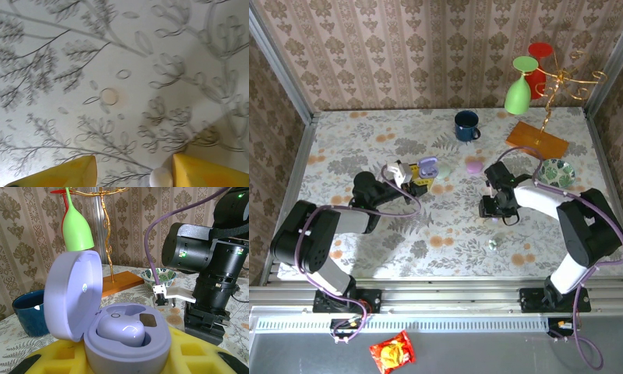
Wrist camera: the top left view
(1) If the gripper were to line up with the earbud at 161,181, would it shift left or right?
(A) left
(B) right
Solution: (B)
